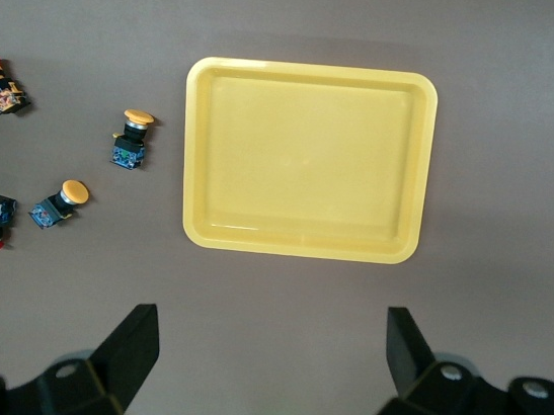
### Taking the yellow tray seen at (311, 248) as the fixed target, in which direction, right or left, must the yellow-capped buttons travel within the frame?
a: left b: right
b

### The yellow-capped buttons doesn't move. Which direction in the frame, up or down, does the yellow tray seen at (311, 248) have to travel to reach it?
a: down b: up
b

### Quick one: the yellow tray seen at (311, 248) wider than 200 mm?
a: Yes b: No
a

